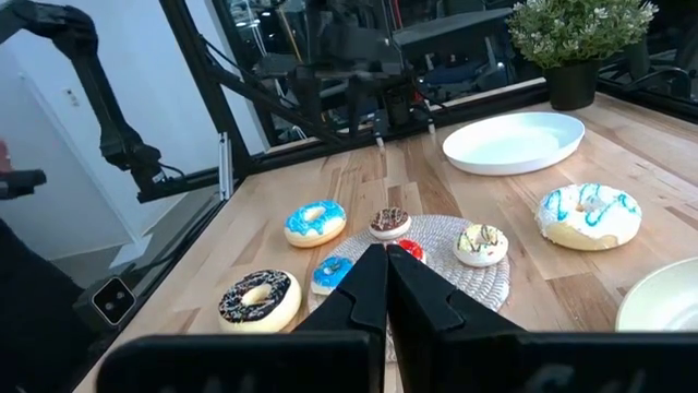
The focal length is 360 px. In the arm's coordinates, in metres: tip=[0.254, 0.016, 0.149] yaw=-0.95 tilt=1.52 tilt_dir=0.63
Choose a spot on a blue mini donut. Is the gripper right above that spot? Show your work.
Blue mini donut: pixel (333, 269)
Going straight down, the gripper lands: below the image
Gap right in the image ≈ -0.073 m
Gap up in the image ≈ 0.199 m
Image right, in the arm's axes = (cos(yaw), sin(yaw)) = (cos(-0.95), sin(-0.95)) = (0.582, -0.813)
Image up, in the arm's axes = (-sin(yaw), cos(yaw)) = (0.813, 0.582)
Move = gap right * image right + gap up * image up = -0.073 * (0.582, -0.813) + 0.199 * (0.813, 0.582) = (0.119, 0.175) m
Goal = tip + move = (0.254, 0.016) + (0.119, 0.175) = (0.373, 0.191) m
Length of the move = sqrt(0.119^2 + 0.175^2) = 0.212 m
Lined up (within 0.02 m)? 0.212 >= 0.02, so no
